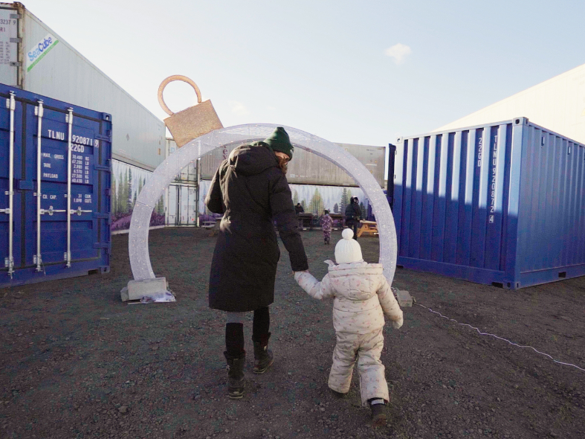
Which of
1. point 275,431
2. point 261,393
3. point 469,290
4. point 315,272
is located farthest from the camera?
point 315,272

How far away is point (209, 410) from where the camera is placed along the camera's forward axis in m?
2.34

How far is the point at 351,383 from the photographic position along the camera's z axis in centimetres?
274

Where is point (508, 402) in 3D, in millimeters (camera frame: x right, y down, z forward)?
(1530, 1300, 2519)

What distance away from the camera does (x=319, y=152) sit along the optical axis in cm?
460

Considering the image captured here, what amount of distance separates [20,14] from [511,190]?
1005 centimetres

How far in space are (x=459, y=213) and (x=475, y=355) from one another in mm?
3946

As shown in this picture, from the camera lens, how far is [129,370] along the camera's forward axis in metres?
2.85

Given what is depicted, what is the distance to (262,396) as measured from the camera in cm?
251

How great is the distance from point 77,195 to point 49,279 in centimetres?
141

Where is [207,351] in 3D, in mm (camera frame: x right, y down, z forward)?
(-777, 1202, 3277)

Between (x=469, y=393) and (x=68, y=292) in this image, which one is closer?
(x=469, y=393)

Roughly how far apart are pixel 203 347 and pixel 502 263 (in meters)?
5.29

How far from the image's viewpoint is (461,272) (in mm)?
6714

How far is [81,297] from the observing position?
4.91 meters

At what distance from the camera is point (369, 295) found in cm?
228

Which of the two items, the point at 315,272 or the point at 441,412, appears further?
the point at 315,272

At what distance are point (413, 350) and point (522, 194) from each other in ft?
13.3

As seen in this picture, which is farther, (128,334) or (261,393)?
(128,334)

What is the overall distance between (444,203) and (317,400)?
219 inches

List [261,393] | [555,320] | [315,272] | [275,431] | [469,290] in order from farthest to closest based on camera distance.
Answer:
[315,272] → [469,290] → [555,320] → [261,393] → [275,431]

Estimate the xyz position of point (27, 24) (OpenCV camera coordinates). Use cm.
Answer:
(-551, -405, 758)

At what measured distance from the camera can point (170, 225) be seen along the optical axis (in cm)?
1839
